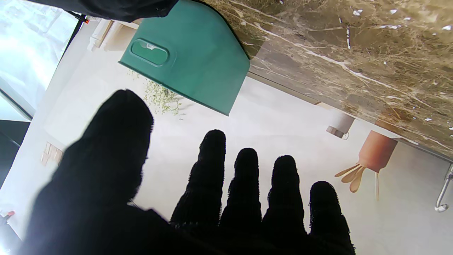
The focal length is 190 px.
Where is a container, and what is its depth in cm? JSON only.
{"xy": [198, 60], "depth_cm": 31.1}
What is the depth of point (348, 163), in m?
0.546
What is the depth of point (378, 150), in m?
0.528
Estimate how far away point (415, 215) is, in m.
0.478
